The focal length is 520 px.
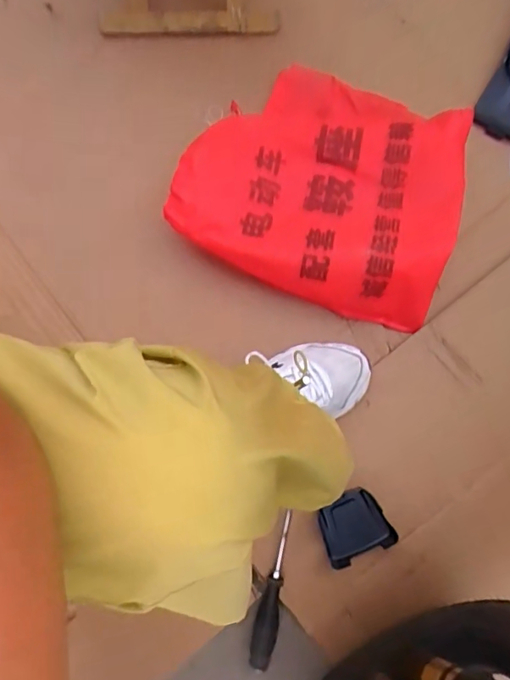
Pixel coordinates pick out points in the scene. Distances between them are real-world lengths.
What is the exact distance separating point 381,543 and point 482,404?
234 millimetres

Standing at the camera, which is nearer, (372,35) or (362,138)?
(362,138)

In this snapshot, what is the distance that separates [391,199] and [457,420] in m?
0.314

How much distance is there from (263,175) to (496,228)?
359 mm

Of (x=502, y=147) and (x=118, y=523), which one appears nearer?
(x=118, y=523)

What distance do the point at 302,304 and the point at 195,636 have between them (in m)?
0.460

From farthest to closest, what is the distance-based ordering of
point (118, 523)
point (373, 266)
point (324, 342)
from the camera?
1. point (324, 342)
2. point (373, 266)
3. point (118, 523)

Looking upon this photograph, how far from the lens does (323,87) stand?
0.800 m

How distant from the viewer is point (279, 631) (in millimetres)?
681

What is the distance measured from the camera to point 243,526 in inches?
9.24

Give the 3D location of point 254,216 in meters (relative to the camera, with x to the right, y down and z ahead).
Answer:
(-0.001, -0.165, 0.696)

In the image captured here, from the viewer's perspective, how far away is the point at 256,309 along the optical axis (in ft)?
2.477

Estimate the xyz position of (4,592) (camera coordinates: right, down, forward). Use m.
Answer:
(-0.081, 0.082, 0.169)

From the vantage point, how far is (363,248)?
0.677m

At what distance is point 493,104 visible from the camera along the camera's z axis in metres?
0.815

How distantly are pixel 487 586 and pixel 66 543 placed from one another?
61.9cm

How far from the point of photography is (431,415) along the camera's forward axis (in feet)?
2.351

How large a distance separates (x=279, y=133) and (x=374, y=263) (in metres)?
0.238

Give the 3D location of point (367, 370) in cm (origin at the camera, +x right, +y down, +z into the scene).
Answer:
(14.9, 4.0, 69.0)

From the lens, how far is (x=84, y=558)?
0.220 metres

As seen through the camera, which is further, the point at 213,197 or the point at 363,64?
the point at 363,64

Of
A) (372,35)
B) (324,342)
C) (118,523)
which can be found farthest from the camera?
(372,35)

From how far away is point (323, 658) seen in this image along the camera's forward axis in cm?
67.0
